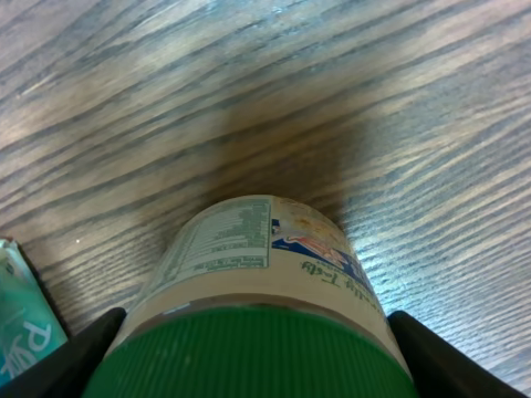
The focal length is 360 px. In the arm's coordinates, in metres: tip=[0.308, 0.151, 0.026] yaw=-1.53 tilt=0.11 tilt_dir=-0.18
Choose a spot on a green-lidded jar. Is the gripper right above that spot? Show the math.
Green-lidded jar: at (254, 322)
Spot straight below the gripper: (265, 266)
Error right in the image ≈ -0.002 m
Error up in the image ≈ 0.022 m, ignoring height (the point only appears below the landing spot because of the viewpoint)
Image right, in the arm's axes = (cos(yaw), sin(yaw)) = (cos(-1.53), sin(-1.53)) = (0.041, -0.999)
Image up, in the arm's axes = (-sin(yaw), cos(yaw)) = (0.999, 0.041)
Move = error right · image right + error up · image up = -0.002 · (0.041, -0.999) + 0.022 · (0.999, 0.041) = (0.022, 0.003) m
Target = tip + move = (0.308, 0.151) + (0.022, 0.003) = (0.330, 0.154) m
Distance to move = √(0.022² + 0.003²) = 0.022 m
Lined up (within 0.02 m)? 0.022 ≥ 0.02, so no
